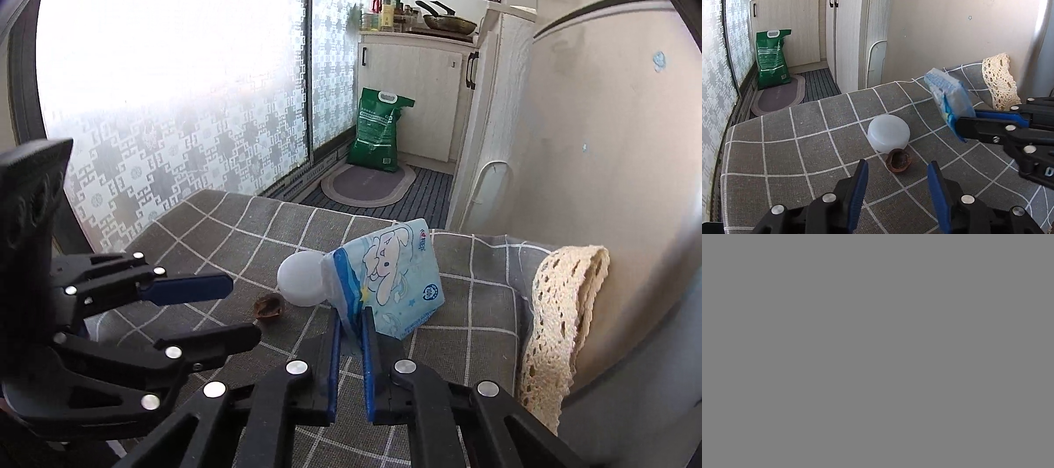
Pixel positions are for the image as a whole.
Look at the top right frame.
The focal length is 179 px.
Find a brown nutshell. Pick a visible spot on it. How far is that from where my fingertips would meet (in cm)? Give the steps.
Where the fingertips would meet: at (897, 166), depth ≈ 13.1 cm
Brown nutshell: at (897, 160), depth ≈ 14.5 cm
Forward = object depth - fingertip depth = 14.5 - 13.1 = 1.4 cm
Right of the fingertips ≈ 0.1 cm
Down from the fingertips ≈ -0.1 cm
Straight-line distance = sqrt(forward^2 + right^2 + down^2) = sqrt(1.4^2 + 0.1^2 + (-0.1)^2) = 1.4 cm
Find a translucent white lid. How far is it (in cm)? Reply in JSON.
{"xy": [888, 133], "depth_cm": 15.8}
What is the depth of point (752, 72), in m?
0.947
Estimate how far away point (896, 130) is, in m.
0.162
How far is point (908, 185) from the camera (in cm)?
13.2
